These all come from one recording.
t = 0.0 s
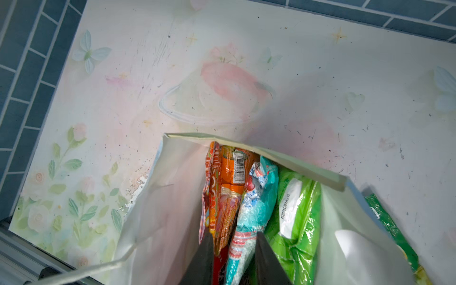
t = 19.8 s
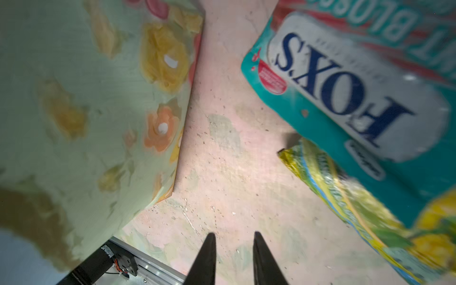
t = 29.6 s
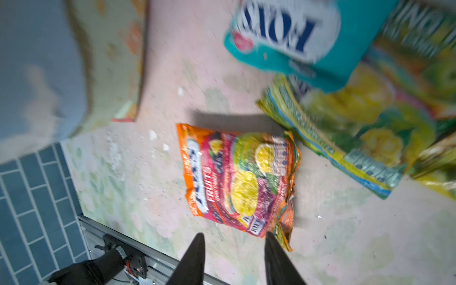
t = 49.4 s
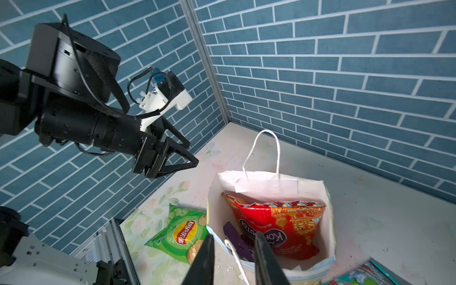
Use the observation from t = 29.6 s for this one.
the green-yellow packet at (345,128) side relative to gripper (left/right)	Right.
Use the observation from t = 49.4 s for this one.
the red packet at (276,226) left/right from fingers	4.0 inches right.
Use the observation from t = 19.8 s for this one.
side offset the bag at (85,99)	3.0 inches left.
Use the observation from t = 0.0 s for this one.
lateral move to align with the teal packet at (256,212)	1.0 inches right.
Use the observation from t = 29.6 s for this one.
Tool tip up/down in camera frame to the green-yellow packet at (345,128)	Up.
